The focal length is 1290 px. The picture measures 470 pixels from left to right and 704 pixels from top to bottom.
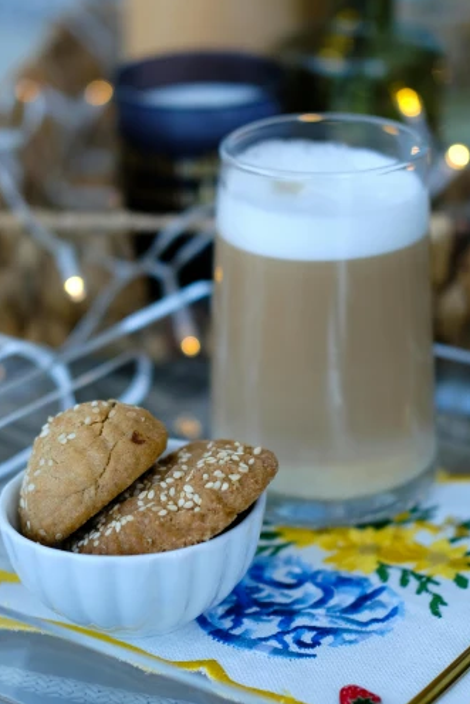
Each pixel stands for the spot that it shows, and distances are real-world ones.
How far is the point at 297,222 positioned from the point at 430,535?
5.4 inches

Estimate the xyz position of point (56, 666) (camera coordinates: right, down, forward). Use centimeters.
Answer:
(-6, 11, 45)

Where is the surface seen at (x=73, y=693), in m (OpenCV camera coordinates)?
(-0.05, 0.11, 0.43)

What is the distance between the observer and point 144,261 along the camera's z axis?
2.33ft

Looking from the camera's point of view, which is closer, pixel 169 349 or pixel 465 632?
pixel 465 632

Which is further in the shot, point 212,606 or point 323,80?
point 323,80

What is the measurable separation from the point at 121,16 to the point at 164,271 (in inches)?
14.1

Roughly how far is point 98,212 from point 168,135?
0.07 meters

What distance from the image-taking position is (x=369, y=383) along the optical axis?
1.67ft

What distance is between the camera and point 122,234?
69 cm

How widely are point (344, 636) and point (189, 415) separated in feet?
0.69

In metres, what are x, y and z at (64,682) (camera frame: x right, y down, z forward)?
(-0.06, 0.11, 0.44)

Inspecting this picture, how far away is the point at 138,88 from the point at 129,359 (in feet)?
0.66

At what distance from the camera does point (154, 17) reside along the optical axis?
88 cm

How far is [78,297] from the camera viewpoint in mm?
703

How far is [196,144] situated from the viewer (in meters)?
0.71

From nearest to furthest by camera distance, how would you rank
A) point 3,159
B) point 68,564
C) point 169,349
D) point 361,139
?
point 68,564
point 361,139
point 169,349
point 3,159

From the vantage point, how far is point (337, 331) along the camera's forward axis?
500mm

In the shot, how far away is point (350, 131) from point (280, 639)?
0.22 metres

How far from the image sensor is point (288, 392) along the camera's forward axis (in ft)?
1.68

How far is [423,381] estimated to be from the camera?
1.74 ft

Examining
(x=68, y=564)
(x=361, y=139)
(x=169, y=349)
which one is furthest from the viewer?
(x=169, y=349)

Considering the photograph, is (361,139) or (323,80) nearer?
(361,139)
